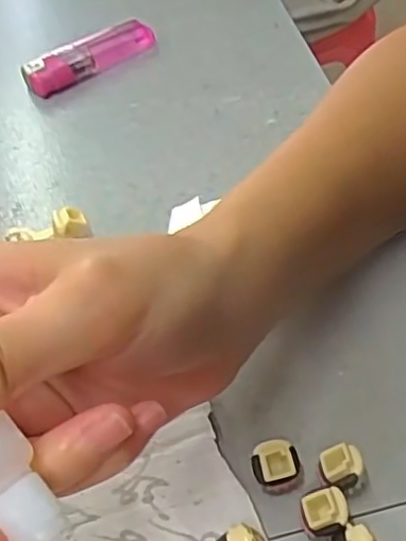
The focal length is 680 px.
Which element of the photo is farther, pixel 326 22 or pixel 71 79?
pixel 326 22

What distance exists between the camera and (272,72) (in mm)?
413

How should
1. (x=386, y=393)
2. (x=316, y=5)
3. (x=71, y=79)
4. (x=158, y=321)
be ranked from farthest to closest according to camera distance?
1. (x=316, y=5)
2. (x=71, y=79)
3. (x=386, y=393)
4. (x=158, y=321)

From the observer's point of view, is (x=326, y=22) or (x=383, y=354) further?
(x=326, y=22)

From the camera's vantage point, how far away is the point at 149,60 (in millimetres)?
428

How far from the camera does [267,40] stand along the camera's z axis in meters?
0.44

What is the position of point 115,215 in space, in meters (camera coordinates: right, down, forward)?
(-0.041, -0.025, 0.336)

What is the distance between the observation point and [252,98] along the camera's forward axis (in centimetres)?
39.5

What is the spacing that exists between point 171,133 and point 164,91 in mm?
38

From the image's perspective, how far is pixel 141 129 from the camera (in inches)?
15.06

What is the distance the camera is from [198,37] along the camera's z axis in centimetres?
44.2

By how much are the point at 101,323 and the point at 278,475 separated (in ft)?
0.32

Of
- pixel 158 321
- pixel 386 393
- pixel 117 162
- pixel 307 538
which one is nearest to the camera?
pixel 158 321

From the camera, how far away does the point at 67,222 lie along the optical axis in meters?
0.31

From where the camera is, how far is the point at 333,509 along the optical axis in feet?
0.69

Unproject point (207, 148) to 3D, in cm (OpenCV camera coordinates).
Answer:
(0.3, -6.3, 37.0)

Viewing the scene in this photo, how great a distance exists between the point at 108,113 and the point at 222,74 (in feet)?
0.23

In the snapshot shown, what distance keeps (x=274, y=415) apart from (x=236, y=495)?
39 mm

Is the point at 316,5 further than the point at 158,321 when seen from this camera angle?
Yes

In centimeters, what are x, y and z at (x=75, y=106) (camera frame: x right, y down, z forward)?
(-6.8, -8.8, 39.6)

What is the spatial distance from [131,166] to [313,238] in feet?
0.45

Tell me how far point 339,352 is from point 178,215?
103 millimetres

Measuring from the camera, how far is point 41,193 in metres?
0.35
